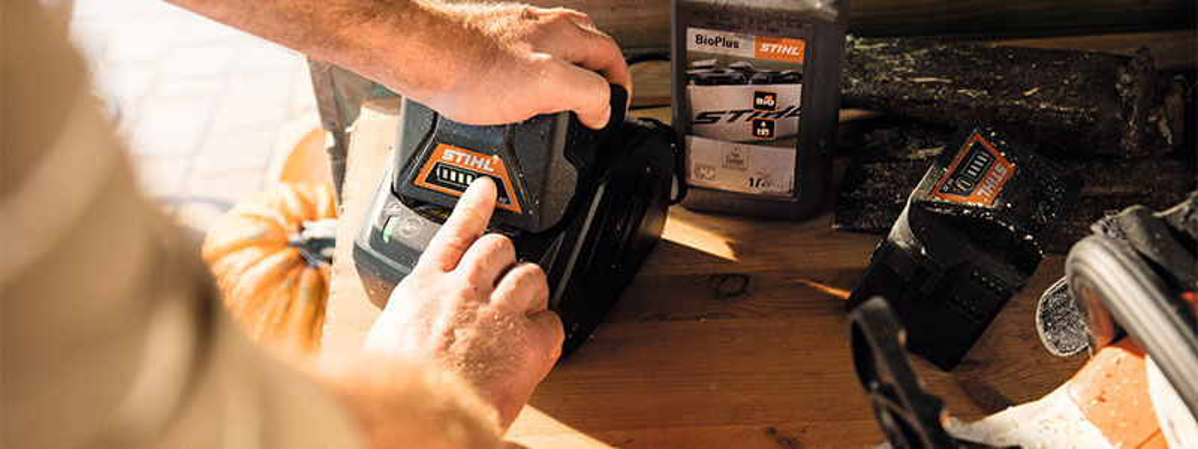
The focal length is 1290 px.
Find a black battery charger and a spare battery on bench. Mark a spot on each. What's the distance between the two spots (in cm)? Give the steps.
Black battery charger: at (536, 201), depth: about 69.8 cm
Spare battery on bench: at (966, 243), depth: about 64.2 cm
Gap across the image: about 21.8 cm
Depth gap = 69.8 - 64.2 = 5.6 cm
Total distance = sqrt(gap across the image^2 + depth gap^2) = sqrt(21.8^2 + 5.6^2) = 22.5 cm
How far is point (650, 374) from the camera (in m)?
0.709
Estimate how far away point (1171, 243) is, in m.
0.499
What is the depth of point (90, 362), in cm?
35.5
